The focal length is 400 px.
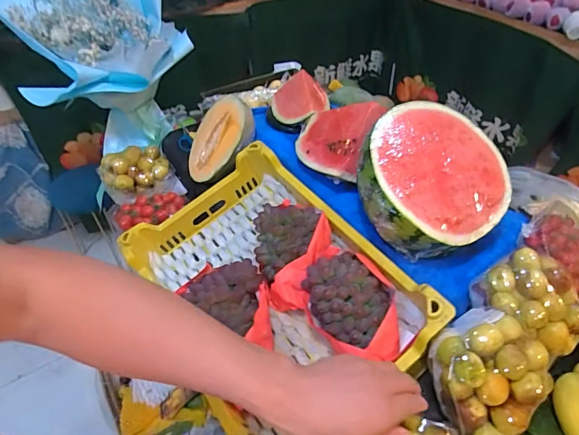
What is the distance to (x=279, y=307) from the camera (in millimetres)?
595

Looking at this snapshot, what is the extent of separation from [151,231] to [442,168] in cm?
49.1

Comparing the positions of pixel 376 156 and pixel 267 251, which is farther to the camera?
pixel 267 251

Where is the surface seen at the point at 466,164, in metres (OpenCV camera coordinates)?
(0.260, -0.077, 0.573)

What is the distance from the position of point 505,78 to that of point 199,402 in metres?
1.775

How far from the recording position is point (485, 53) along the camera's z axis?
178.5 cm

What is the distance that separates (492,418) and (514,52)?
1687mm

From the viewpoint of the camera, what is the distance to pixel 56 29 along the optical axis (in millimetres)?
853

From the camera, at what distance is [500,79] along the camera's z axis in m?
1.750

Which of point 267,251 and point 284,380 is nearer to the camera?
point 284,380

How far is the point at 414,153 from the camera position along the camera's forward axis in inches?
21.83

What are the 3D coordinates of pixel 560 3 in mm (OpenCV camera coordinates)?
(1027, -809, 1457)

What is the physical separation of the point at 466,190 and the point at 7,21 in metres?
0.888

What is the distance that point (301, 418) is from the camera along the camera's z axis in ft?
1.120

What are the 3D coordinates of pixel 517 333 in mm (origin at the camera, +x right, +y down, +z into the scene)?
(278, 141, 471)

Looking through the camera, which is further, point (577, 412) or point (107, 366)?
point (577, 412)

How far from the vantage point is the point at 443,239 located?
518 millimetres

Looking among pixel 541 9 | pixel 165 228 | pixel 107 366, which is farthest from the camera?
pixel 541 9

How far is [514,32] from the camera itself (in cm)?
160.8

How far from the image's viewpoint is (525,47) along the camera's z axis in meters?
1.596

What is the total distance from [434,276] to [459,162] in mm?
171

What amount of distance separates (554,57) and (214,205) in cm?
151.2

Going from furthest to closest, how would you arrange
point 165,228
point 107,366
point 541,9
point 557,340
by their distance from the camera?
point 541,9 → point 165,228 → point 557,340 → point 107,366
